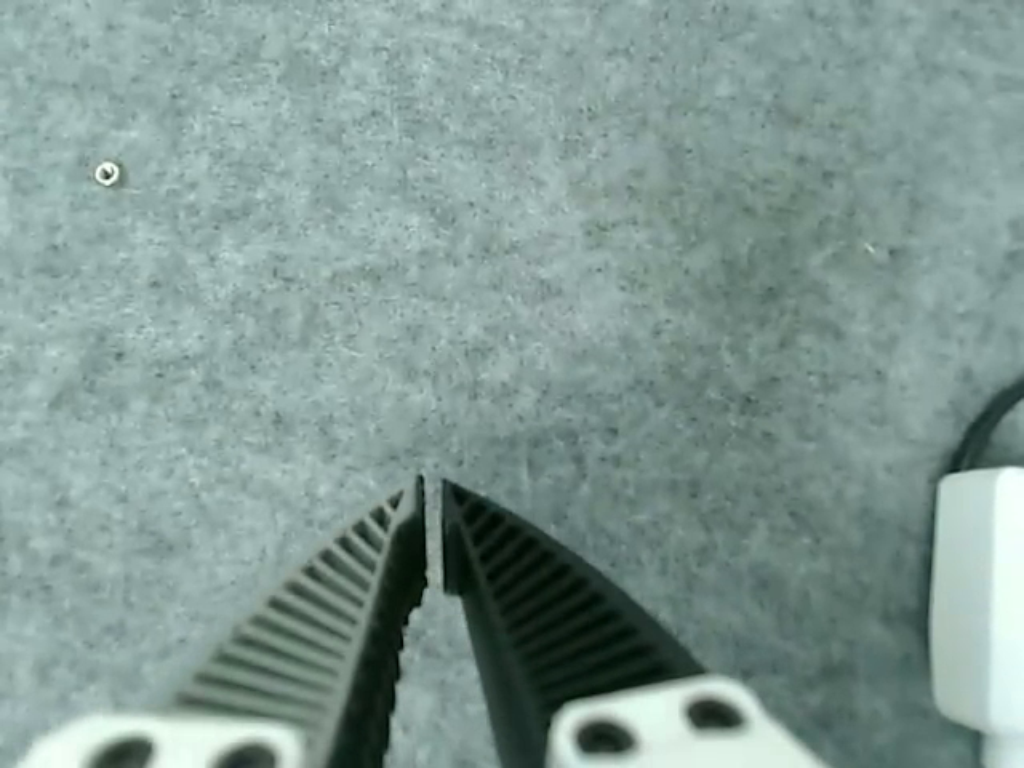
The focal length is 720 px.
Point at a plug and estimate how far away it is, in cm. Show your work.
Pixel: (976, 631)
Endpoints: (976, 471), (976, 730)
Size in the image = 730 - 471 = 259 px
Physical size: about 5.0 cm
Distance = focal length * physical size / size in the image = 720 * 5.0 / 259 = 13.9 cm
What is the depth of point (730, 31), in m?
0.18
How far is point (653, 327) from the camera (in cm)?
16.8
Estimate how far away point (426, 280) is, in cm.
16.7
